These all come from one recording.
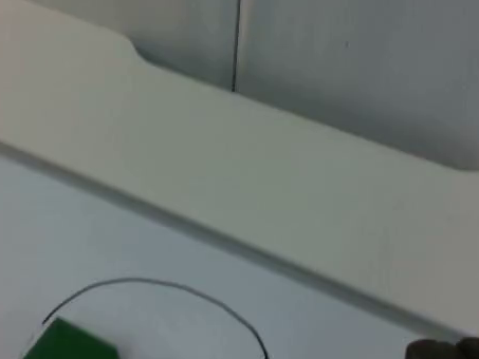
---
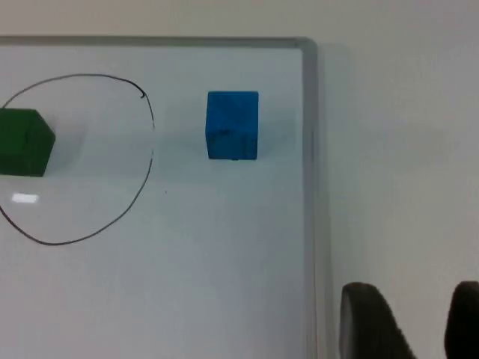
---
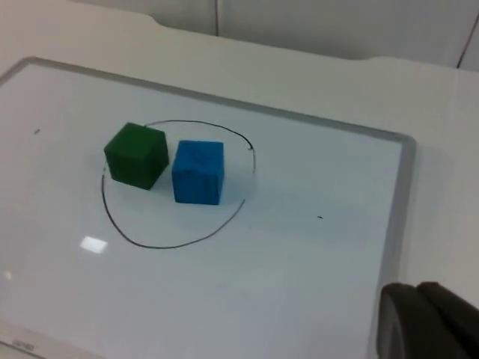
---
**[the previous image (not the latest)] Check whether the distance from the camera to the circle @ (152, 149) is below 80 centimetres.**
Yep

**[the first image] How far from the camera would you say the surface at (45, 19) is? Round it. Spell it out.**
Seventy-two centimetres

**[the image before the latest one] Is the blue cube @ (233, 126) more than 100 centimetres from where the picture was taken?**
Nope

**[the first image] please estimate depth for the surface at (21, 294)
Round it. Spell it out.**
Forty-nine centimetres

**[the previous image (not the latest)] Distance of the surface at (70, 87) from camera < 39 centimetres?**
Nope

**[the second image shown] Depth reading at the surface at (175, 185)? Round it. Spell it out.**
Forty-five centimetres

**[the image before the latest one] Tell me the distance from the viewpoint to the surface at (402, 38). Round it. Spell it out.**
Fifty-three centimetres

